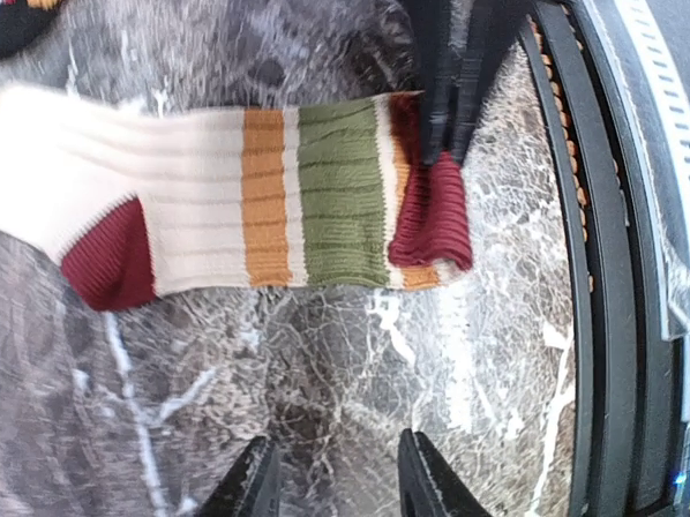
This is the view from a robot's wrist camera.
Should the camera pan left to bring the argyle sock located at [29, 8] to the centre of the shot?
yes
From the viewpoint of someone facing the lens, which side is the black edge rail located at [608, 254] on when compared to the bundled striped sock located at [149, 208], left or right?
left
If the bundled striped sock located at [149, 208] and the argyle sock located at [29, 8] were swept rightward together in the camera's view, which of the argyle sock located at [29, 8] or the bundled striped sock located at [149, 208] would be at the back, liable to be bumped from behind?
the argyle sock
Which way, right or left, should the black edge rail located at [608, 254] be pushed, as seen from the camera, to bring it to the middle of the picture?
left
